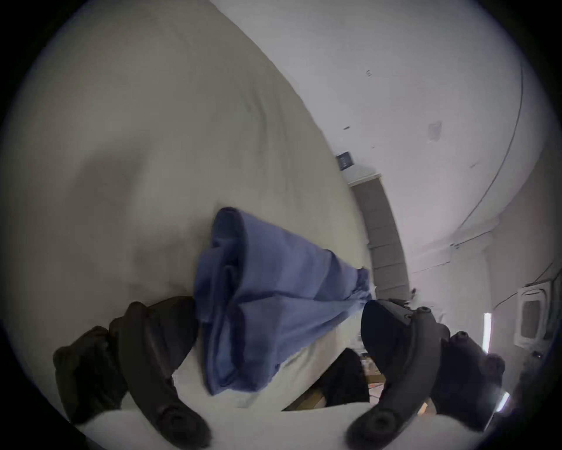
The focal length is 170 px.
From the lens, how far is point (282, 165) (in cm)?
25.4

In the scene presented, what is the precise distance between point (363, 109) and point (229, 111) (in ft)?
3.673

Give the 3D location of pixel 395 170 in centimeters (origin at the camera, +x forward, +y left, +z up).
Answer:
(134.9, -113.3, 54.9)

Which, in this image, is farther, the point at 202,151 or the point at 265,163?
the point at 265,163

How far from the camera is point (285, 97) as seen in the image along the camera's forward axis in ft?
1.474

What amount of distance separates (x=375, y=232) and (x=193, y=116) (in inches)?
53.14

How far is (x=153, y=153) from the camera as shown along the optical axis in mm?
86

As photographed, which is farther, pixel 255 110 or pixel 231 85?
pixel 255 110

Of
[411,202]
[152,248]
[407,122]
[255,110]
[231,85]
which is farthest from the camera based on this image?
[411,202]

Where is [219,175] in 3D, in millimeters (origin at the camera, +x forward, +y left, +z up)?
(138, 55, 45)

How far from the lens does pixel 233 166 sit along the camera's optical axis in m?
0.156

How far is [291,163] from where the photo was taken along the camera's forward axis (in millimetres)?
289

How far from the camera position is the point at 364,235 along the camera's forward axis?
3.635 feet

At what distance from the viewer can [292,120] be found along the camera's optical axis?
39.8 cm

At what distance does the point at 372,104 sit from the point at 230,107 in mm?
1131

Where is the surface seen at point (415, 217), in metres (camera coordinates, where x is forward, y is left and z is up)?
(2.193, -2.253, 0.142)

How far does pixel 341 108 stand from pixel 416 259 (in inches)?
215.72

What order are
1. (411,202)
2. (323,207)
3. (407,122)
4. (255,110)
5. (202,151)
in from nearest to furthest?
1. (202,151)
2. (255,110)
3. (323,207)
4. (407,122)
5. (411,202)

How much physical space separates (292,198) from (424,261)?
605.2 cm

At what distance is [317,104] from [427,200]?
209.6cm

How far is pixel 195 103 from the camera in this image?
4.80 inches

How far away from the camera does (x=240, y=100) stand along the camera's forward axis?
19.2cm

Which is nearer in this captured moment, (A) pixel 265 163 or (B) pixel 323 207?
(A) pixel 265 163
